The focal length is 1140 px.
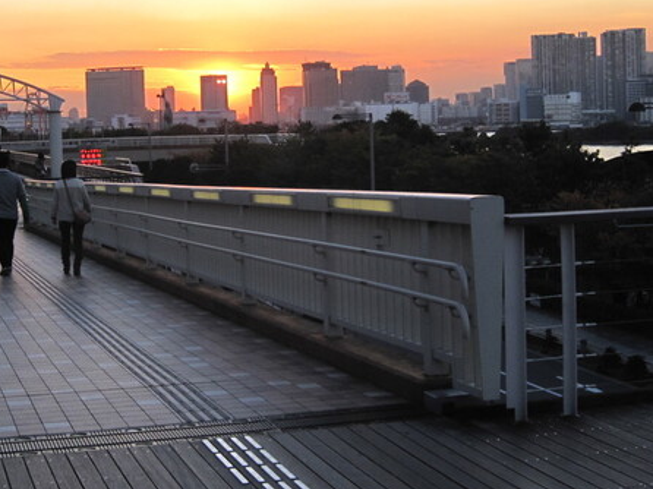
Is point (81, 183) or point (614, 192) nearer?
point (81, 183)

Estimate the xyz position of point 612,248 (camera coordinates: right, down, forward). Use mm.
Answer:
(8909, 93, 36035)

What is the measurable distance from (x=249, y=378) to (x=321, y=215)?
146 cm

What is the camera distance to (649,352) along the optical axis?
25.5 feet

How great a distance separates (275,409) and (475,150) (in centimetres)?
7215

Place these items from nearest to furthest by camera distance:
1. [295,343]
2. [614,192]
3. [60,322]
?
[295,343] → [60,322] → [614,192]

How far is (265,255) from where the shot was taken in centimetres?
986

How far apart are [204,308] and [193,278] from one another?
4.33ft

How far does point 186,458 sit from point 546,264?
217 centimetres

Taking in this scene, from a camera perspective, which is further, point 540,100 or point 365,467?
point 540,100

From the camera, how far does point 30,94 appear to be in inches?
1541

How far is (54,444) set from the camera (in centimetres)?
589

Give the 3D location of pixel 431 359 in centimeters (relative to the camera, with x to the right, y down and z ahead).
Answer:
(59, 65, 658)

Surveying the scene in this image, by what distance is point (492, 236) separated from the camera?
602 cm

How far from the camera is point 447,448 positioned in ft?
18.6

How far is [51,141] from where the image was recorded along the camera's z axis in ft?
124

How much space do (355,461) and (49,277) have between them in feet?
33.0

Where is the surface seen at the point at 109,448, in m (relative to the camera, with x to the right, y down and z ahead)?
(-1.09, 1.02, 5.79)

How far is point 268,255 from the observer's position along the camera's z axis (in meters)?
9.80

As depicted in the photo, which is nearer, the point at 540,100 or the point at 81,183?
the point at 81,183

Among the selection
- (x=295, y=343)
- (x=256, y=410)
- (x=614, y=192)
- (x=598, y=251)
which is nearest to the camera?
(x=256, y=410)

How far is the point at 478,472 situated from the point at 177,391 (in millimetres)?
2486

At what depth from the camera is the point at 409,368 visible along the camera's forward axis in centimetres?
684
